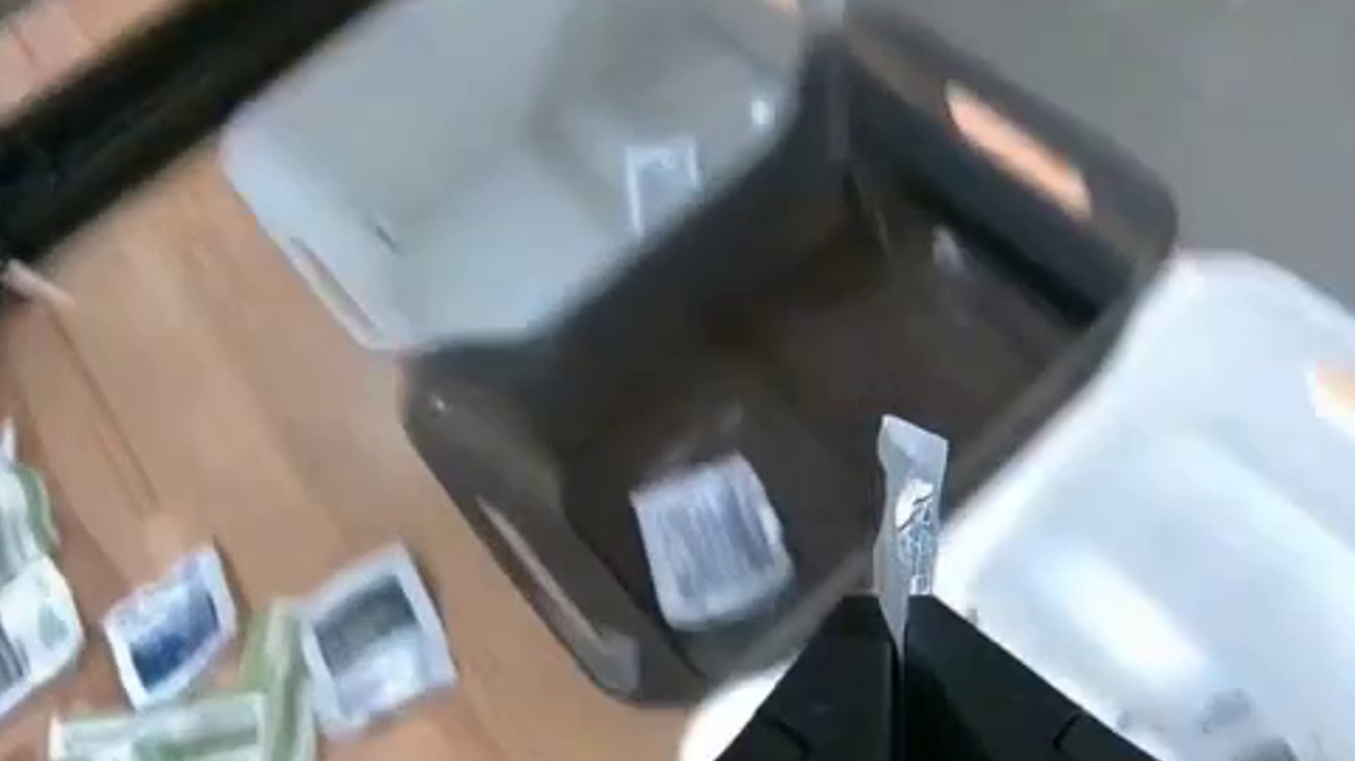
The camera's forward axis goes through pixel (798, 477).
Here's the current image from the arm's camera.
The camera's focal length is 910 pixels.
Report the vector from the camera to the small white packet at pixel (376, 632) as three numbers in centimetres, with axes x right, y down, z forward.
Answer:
-15.4, 5.6, 31.7
